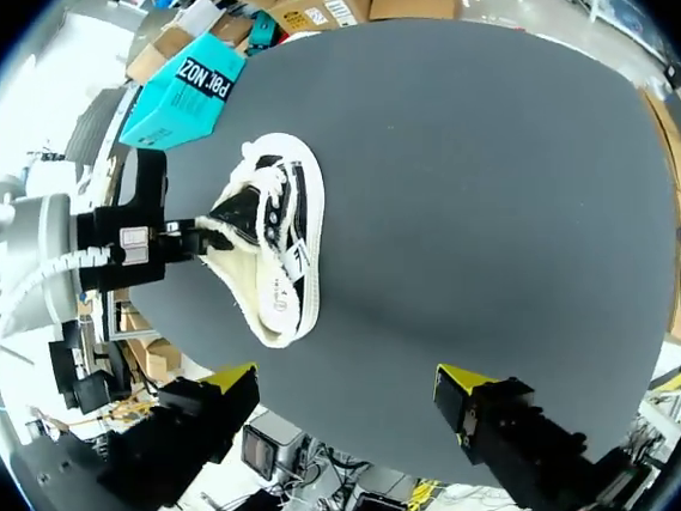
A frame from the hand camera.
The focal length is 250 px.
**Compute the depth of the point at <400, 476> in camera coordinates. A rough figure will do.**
~0.70m

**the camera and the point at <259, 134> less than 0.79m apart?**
Yep

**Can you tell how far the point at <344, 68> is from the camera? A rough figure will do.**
~0.32m

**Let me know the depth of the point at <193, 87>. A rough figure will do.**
~0.35m

